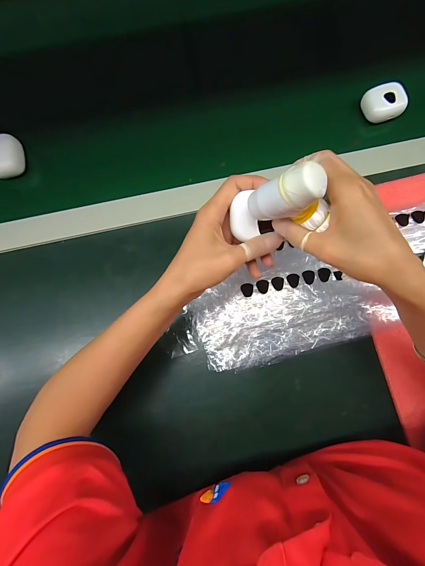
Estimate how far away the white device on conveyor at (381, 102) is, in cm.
37.5
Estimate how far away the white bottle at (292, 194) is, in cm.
18.5
